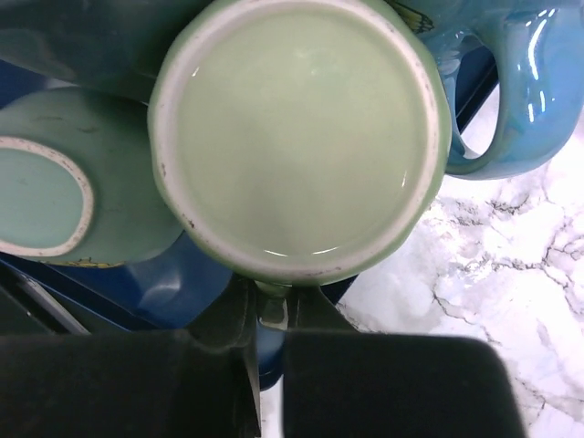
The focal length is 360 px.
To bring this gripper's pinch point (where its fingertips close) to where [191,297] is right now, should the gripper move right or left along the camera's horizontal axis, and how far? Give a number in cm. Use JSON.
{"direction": "left", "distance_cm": 5.0}

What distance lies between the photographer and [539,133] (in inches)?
3.34

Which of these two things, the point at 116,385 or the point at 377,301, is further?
the point at 377,301

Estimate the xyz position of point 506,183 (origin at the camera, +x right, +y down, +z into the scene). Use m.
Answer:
(0.108, -0.019, 0.181)

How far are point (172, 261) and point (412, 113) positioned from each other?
14.7 cm

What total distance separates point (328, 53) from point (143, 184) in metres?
0.091

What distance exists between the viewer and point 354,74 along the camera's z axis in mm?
89

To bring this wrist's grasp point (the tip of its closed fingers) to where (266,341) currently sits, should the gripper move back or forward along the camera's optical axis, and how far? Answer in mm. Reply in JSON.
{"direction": "forward", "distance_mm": 51}

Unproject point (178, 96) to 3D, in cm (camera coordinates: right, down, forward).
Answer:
(-2.9, -3.2, 9.0)

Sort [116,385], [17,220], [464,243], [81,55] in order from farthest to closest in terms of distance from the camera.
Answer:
1. [464,243]
2. [17,220]
3. [81,55]
4. [116,385]

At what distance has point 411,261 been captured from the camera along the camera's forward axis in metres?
0.193

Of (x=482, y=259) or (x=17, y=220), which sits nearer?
(x=17, y=220)

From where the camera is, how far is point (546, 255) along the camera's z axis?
191mm

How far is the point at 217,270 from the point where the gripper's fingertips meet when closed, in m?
0.055

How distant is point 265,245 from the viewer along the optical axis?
0.098 metres

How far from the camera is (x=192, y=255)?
190 mm

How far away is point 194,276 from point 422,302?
12.6 cm

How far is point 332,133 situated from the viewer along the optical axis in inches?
3.61

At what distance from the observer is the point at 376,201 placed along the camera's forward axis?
0.095 m

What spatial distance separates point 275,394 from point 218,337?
0.535ft

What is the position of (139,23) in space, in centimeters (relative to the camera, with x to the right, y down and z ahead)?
(-3.6, -4.6, 8.3)

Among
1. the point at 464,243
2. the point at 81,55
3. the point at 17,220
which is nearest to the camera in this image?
the point at 81,55

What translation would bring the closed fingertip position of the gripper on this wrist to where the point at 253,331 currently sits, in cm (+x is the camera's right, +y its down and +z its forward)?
(-0.5, 1.1, -5.1)

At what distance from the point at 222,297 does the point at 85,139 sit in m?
0.079

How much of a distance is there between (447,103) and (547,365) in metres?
0.197

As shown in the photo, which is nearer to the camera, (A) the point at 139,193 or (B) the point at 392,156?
(B) the point at 392,156

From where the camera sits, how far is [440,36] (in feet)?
0.303
